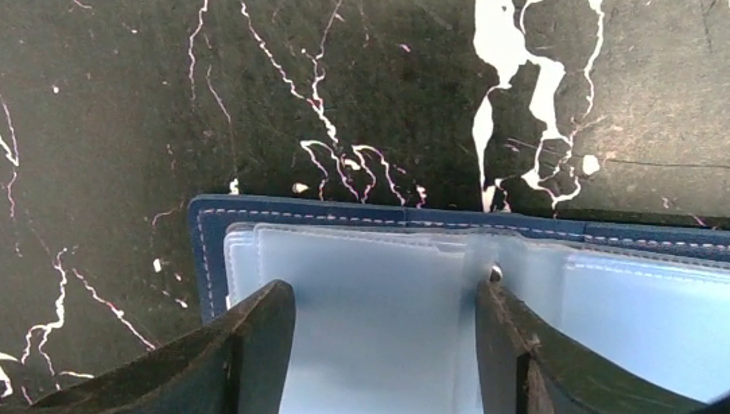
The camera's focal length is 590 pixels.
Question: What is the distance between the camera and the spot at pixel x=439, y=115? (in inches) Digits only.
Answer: 5.5

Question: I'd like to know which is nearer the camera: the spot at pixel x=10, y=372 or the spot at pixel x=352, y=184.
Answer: spot at pixel x=352, y=184

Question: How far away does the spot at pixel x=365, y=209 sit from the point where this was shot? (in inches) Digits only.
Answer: 5.9

